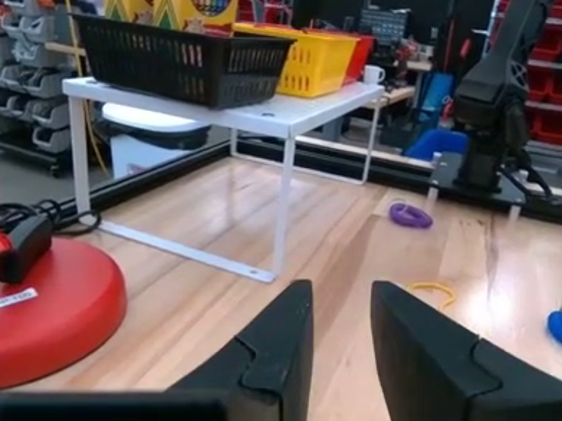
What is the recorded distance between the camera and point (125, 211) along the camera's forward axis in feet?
1.646

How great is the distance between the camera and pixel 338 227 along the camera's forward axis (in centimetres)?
51.4

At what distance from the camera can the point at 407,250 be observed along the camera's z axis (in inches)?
18.83

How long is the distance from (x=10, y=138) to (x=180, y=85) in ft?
9.878

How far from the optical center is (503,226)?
564mm

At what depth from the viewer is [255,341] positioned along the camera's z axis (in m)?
0.074

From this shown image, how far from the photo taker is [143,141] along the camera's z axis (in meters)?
1.906

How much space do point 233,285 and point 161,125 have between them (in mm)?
1570

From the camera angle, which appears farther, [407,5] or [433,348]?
[407,5]

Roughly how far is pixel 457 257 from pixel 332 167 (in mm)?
266

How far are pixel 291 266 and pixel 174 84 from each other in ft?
0.604

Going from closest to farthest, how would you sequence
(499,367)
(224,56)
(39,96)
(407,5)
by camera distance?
(499,367) < (224,56) < (39,96) < (407,5)

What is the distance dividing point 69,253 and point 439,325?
0.335 meters

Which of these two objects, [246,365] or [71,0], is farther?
[71,0]

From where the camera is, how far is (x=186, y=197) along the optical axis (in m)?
0.553

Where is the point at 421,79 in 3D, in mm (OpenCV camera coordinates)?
(1027, -950, 3366)

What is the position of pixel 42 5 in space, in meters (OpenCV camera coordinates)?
(-1.254, -1.081, 2.521)

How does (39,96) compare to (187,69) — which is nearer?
(187,69)

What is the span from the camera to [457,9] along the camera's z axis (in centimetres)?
366.4

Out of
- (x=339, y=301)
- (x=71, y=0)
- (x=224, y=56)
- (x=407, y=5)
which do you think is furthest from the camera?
(x=407, y=5)

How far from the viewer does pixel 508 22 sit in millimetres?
572

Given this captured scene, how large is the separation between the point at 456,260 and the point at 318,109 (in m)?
0.211

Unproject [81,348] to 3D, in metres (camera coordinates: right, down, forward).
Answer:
(-0.123, 0.085, 0.288)
